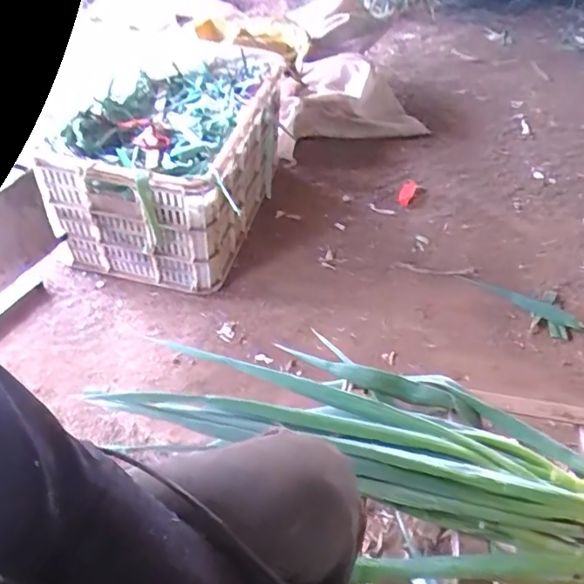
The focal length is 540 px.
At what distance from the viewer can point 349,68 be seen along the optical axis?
171.4 cm

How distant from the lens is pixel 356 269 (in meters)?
1.359

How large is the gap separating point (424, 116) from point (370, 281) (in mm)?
1049

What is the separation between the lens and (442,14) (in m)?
2.419

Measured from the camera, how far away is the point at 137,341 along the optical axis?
3.844ft

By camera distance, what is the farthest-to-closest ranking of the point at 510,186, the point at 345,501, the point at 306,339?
the point at 510,186
the point at 306,339
the point at 345,501

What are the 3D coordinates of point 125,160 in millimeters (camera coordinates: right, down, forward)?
(-326, -256, 1050)

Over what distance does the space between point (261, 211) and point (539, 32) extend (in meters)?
1.744

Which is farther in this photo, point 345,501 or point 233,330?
point 233,330

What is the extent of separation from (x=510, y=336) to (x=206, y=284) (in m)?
0.716

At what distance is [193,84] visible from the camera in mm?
1420

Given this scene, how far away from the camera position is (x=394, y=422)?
689 millimetres

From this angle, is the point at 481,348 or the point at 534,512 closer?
the point at 534,512

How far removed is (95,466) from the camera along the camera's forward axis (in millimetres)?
351

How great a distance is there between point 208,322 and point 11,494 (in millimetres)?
896

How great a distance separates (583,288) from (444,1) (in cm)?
168.6

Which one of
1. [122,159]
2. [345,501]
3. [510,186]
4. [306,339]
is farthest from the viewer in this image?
[510,186]

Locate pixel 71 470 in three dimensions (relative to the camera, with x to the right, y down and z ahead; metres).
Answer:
(-0.138, 0.111, 0.334)

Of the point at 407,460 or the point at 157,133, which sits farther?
the point at 157,133

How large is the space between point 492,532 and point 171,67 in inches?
55.02

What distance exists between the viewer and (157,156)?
46.43 inches

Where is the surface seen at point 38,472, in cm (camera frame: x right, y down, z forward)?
(-14.7, 10.5, 31.3)

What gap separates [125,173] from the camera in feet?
3.435
